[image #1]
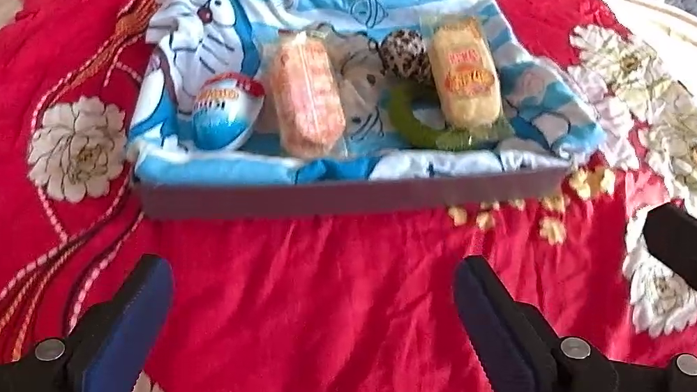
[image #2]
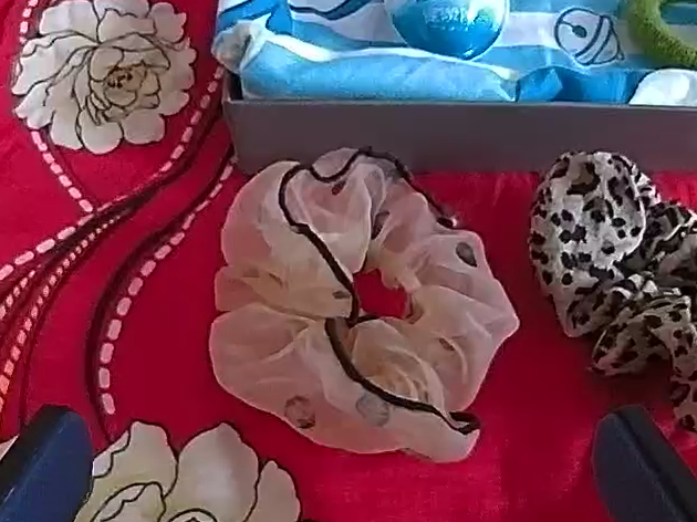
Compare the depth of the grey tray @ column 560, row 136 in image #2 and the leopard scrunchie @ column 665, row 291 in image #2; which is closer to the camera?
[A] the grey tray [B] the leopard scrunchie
B
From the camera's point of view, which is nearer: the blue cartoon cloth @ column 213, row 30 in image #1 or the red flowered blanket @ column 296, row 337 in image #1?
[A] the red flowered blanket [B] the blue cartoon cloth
A
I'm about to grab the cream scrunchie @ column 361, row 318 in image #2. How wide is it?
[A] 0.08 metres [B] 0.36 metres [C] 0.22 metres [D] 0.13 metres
A
